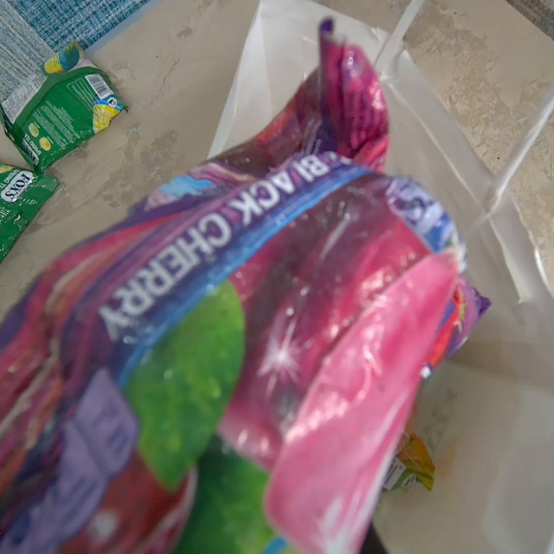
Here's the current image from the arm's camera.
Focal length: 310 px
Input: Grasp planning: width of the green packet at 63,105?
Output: 148 mm
